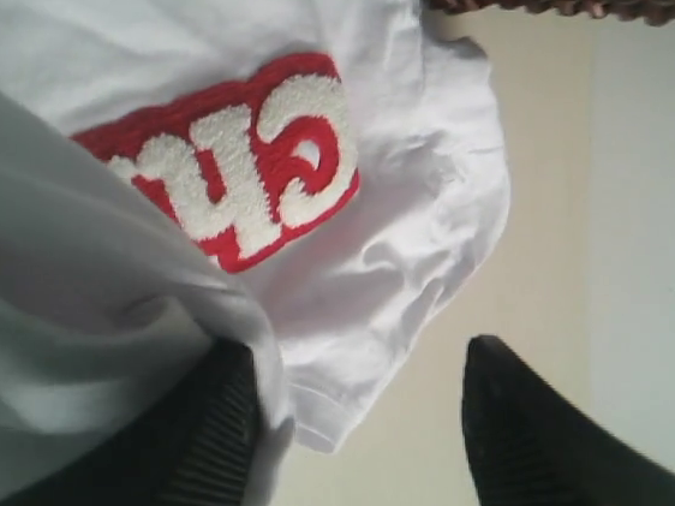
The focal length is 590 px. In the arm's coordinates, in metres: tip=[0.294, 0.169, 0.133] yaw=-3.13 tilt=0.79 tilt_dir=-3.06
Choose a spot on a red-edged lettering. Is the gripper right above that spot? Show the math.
Red-edged lettering: at (243, 166)
Going straight down, the gripper lands at: (79, 218)
Gap right in the picture ≈ 0.066 m
Gap up in the picture ≈ 0.010 m
Picture right, in the arm's axes = (cos(yaw), sin(yaw)) = (cos(-3.13), sin(-3.13)) = (-1.000, -0.012)
Picture up, in the arm's axes = (-sin(yaw), cos(yaw)) = (0.012, -1.000)
Move = gap right · picture right + gap up · picture up = 0.066 · (-1.000, -0.012) + 0.010 · (0.012, -1.000) = (-0.066, -0.011) m
Target = tip + move = (0.294, 0.169) + (-0.066, -0.011) = (0.228, 0.158) m
Length of the move = √((-0.066)² + (-0.011)²) = 0.067 m
Lined up (within 0.02 m)? 0.067 ≥ 0.02, so no
